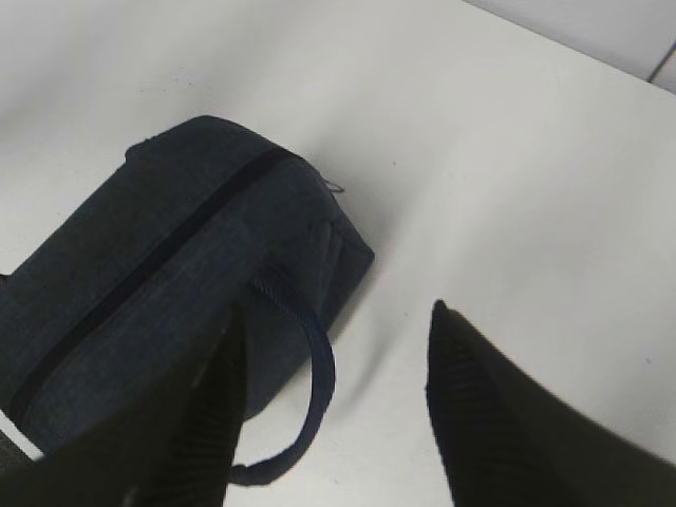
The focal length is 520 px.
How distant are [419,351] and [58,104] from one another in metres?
0.464

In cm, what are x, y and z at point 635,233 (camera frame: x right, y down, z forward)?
(24.4, 0.0, 43.2)

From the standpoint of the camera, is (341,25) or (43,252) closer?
(43,252)

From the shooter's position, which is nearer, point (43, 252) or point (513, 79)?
point (43, 252)

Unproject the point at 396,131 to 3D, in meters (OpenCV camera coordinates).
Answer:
(0.054, -0.098, 0.496)

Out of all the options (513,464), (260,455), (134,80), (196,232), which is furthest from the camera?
(134,80)

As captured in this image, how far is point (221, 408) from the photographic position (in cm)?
9.8

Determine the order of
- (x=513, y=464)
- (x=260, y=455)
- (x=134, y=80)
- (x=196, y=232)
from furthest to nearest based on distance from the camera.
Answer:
(x=134, y=80) > (x=260, y=455) > (x=196, y=232) > (x=513, y=464)

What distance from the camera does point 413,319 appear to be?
44.0 centimetres

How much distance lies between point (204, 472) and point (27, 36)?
0.679 metres

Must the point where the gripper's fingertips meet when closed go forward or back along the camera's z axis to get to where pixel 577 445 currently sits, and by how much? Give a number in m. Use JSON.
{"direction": "back", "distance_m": 0.052}

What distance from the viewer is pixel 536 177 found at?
0.460 metres

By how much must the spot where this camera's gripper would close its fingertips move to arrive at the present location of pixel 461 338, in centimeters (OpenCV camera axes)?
(2.5, -0.5, -2.0)

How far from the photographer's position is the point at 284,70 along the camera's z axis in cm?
53.8

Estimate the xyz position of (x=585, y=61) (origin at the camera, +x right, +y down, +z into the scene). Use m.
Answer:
(0.228, -0.160, 0.486)

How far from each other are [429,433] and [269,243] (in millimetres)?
225

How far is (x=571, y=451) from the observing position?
6.7cm

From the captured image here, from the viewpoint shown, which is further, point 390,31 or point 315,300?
point 390,31

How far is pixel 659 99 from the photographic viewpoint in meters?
0.463

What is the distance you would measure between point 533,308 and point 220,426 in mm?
377

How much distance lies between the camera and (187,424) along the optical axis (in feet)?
0.255

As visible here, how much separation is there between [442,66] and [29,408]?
436 mm

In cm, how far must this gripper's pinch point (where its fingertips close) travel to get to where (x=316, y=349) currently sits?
19.8

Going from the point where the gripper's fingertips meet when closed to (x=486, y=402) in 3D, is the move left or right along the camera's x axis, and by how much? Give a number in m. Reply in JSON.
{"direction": "right", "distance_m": 0.024}

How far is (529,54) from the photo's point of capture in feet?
1.633

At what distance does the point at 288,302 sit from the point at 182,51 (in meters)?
0.387

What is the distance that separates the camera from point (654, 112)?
461 mm
